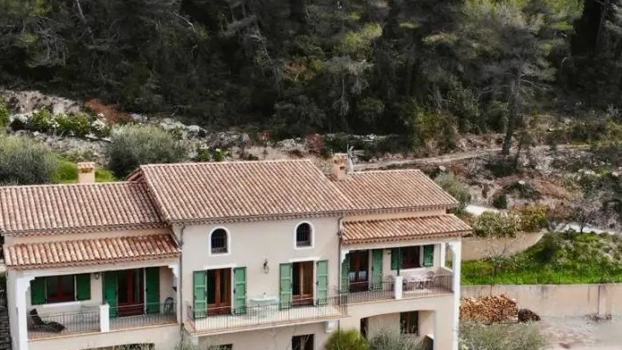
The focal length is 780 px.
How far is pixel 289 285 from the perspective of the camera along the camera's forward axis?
967 inches

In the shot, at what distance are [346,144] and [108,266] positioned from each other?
24.3 meters

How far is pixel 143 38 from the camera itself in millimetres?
49109

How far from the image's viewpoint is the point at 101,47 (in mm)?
47024

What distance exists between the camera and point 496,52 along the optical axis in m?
45.1

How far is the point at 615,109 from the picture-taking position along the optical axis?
5100 centimetres

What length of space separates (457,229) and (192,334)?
9898 millimetres

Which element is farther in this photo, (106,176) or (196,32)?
(196,32)

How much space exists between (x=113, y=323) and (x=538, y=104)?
1424 inches

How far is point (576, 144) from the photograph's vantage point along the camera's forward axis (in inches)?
1879

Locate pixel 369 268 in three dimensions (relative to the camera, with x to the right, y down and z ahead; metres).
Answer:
(1.99, 3.23, 26.75)

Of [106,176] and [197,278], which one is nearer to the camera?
[197,278]

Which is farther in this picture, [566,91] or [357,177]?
[566,91]

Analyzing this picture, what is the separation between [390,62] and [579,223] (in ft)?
46.7

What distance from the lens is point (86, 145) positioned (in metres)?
41.8

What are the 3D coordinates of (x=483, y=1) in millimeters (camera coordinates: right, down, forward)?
(9483, -9561, 43876)

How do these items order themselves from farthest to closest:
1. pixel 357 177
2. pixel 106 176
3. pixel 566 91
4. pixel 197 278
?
pixel 566 91
pixel 106 176
pixel 357 177
pixel 197 278

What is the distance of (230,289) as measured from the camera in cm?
2389

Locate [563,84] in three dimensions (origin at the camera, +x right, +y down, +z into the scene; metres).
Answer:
(17.27, -6.16, 54.50)

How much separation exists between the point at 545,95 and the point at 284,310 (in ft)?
112

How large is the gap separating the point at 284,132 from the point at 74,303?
2382cm

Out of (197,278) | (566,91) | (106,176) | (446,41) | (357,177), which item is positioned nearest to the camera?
(197,278)

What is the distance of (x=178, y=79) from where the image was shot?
156 feet
